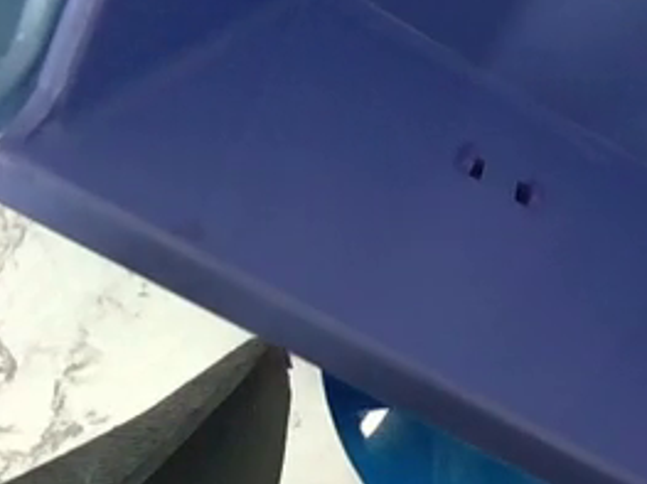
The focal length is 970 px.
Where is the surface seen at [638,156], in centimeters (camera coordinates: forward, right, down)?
(13.6, 4.6, -1.3)

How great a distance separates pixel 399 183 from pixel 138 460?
0.126ft

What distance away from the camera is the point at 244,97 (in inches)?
3.89

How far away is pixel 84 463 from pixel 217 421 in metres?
0.02

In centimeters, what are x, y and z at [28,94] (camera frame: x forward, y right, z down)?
(7.8, -2.2, -1.1)

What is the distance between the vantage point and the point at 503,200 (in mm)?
106

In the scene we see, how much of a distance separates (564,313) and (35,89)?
51 millimetres

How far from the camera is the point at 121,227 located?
0.08 meters

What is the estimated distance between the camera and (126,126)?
0.09m

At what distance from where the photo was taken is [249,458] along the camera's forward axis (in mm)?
132

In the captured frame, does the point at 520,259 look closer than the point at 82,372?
Yes

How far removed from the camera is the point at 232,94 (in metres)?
0.10

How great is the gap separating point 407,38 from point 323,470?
0.269ft

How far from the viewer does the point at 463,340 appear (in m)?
0.08

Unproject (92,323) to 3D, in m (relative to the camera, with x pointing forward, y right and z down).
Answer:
(0.178, -0.039, 0.014)

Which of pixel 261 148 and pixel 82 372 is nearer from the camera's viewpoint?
pixel 261 148

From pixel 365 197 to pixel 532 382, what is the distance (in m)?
0.03

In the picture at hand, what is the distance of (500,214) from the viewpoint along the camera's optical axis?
0.340ft

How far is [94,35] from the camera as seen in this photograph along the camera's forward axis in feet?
0.25

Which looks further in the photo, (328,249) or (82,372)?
(82,372)

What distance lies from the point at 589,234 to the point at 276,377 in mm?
57
